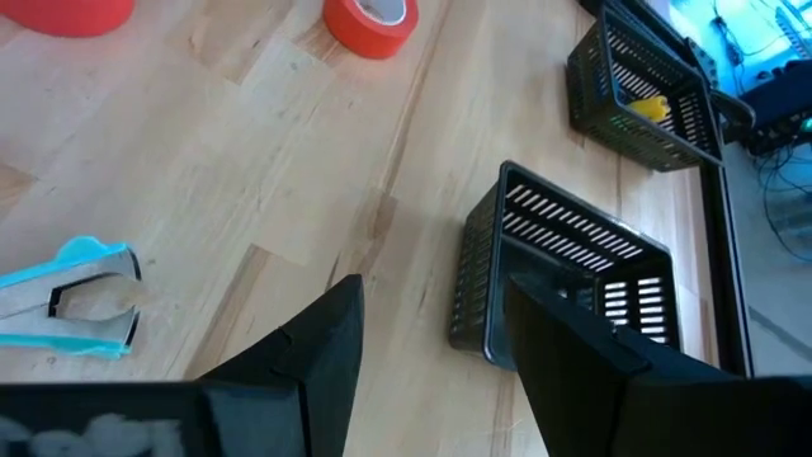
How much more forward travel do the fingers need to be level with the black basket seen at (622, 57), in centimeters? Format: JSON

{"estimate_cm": 34.6}

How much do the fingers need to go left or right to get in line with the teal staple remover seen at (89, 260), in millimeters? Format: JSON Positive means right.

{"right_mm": -128}

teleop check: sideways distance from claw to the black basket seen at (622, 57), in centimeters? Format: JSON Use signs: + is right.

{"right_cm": 20.6}

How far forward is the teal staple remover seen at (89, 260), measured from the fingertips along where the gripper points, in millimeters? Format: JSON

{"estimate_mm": 42}

